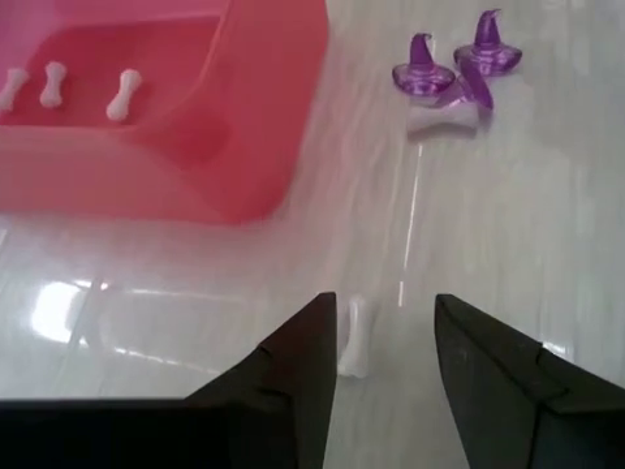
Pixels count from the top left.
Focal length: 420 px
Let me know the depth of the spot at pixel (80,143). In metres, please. 0.104m.
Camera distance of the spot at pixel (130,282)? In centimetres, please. 16.4cm.
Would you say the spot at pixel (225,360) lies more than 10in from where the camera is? No.
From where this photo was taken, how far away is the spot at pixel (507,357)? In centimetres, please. 6.9cm.
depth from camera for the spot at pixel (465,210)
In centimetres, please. 13.4cm.
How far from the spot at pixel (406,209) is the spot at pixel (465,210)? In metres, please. 0.019m.
